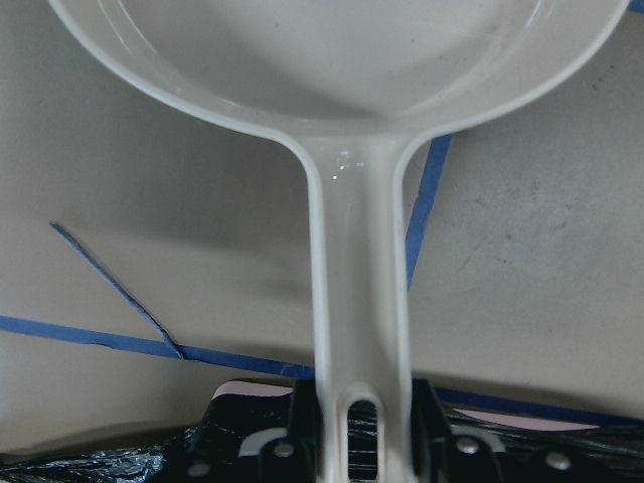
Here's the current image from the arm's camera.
Estimate the real-world distance between the spot at <312, 162> and the spot at <36, 377>. Give it in centimeters. Number only. Answer: 23.9
Estimate the real-world distance between the spot at <510, 309> and the spot at <357, 319>. Give it in centimeters. Number only. Answer: 16.2
Estimate the real-world distance between the spot at <431, 159> and the spot at <457, 424>. Give it in centimeters. Number only. Answer: 15.3
what is distance of the spot at <357, 319> to the camera
Give it in centimeters. Number only. Answer: 15.3
Which is more close to camera, the spot at <510, 309> or the spot at <312, 162>? Answer: spot at <312, 162>
The spot at <457, 424> — depth? Give it in centimeters. Number only. Answer: 27.1
What is the distance between the camera and the spot at <617, 445>? Give it in centimeters. Number only. Answer: 28.1
So how far away from us is the spot at <431, 159> in this picture? Give it in centimeters. Number only. Answer: 25.2
